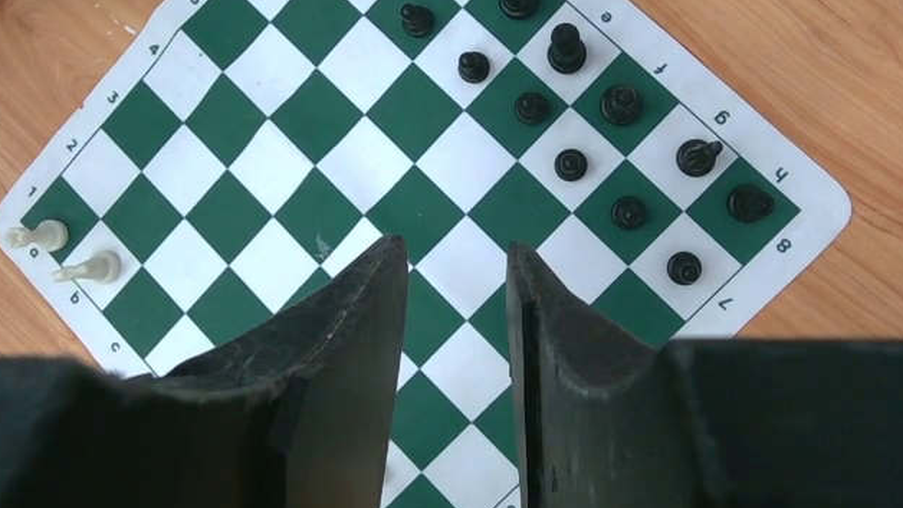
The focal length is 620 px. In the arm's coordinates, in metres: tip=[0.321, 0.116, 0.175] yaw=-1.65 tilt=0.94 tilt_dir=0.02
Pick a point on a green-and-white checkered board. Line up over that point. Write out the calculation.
Green-and-white checkered board: pixel (283, 131)
Going straight down, the gripper lands at: (513, 231)
Error right in the image ≈ -0.122 m
Error up in the image ≈ 0.053 m
Image right, in the arm's axes = (cos(yaw), sin(yaw)) = (cos(-1.65), sin(-1.65)) = (-0.079, -0.997)
Image up, in the arm's axes = (-sin(yaw), cos(yaw)) = (0.997, -0.079)
Move = error right × image right + error up × image up = -0.122 × (-0.079, -0.997) + 0.053 × (0.997, -0.079) = (0.062, 0.117) m
Goal = tip + move = (0.321, 0.116) + (0.062, 0.117) = (0.383, 0.233) m
Length of the move = √(0.062² + 0.117²) = 0.132 m
Lined up before moving (within 0.02 m)? 0.132 ≥ 0.02, so no
